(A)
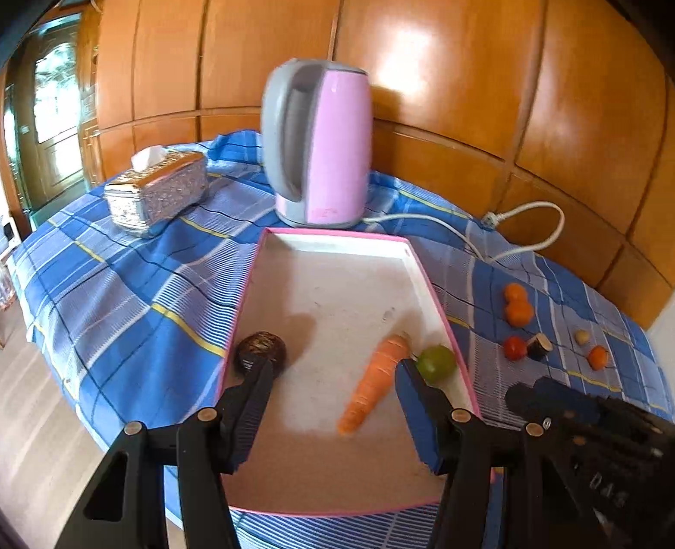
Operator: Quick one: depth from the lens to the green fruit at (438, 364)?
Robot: 0.198 metres
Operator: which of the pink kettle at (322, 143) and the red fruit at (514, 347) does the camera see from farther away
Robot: The pink kettle
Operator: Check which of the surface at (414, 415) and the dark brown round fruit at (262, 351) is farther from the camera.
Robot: The dark brown round fruit at (262, 351)
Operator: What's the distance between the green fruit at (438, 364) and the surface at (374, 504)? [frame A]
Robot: 0.123 metres
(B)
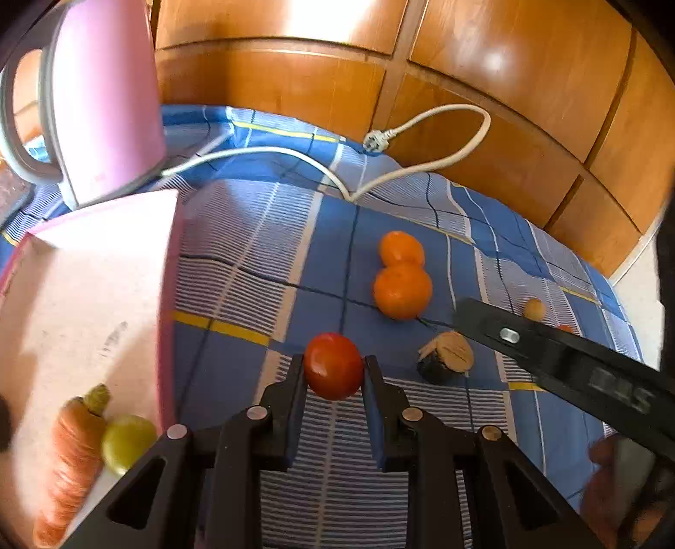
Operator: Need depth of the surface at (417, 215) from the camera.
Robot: 0.279 metres
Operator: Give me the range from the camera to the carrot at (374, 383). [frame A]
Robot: 0.182 metres
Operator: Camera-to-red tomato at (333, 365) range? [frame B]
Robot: 0.104 metres
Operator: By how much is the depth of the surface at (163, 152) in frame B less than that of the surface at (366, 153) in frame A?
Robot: 0.115 metres
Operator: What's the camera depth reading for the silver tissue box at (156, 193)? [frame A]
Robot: 0.326 metres
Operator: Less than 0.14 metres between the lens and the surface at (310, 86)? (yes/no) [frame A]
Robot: No
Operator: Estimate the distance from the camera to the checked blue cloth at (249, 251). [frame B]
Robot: 0.189 metres
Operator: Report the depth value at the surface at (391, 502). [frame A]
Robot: 0.128 metres
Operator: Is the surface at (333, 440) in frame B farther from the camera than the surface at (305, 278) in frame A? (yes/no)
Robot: No
